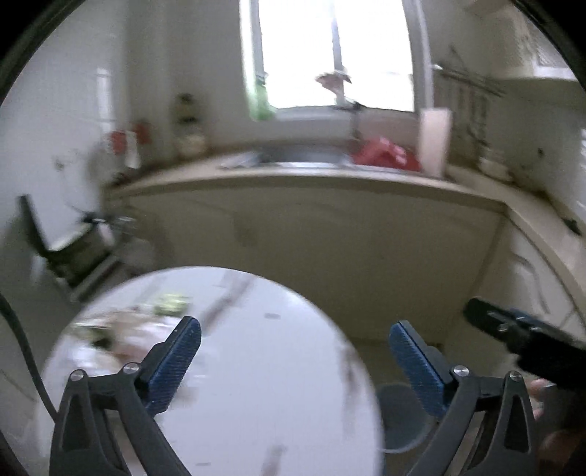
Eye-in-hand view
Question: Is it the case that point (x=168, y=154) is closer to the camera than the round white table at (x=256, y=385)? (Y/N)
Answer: N.

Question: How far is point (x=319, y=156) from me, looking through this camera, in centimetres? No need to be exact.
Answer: The camera is 99 centimetres from point (x=319, y=156).

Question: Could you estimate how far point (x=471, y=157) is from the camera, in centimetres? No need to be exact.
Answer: The depth is 77 centimetres.

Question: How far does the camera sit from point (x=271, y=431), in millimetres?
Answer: About 177 millimetres.

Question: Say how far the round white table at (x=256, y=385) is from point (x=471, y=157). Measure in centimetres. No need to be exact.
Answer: 116 centimetres or so.

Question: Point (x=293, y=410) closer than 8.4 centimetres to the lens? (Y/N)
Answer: N.

